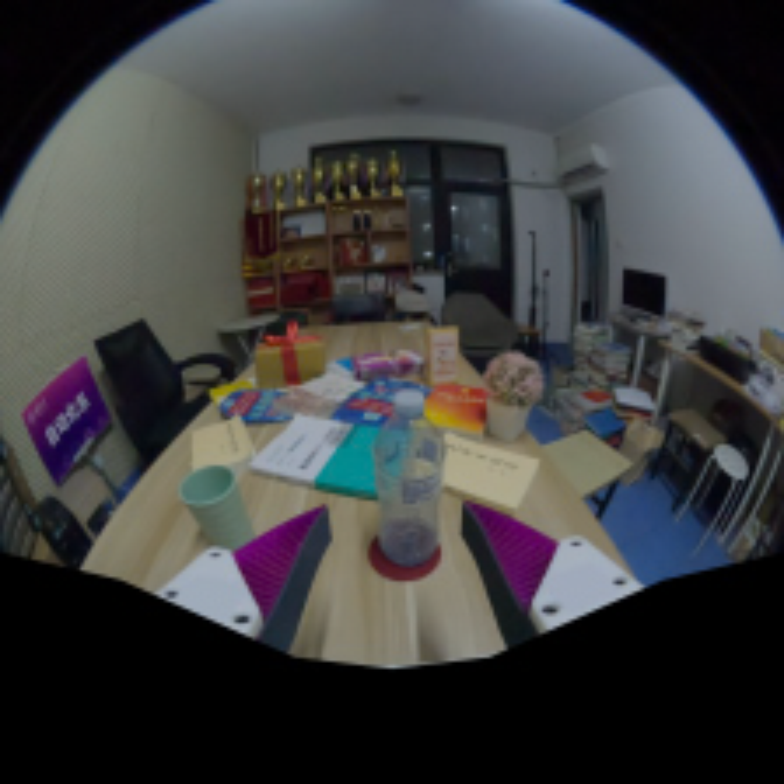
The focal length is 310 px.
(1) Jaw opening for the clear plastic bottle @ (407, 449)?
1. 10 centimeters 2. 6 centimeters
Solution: 2
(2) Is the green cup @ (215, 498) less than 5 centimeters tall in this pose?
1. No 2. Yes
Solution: 1
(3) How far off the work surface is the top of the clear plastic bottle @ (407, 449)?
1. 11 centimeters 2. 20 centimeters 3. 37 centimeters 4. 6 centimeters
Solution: 2
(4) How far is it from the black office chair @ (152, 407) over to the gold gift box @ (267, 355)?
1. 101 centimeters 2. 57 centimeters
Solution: 1
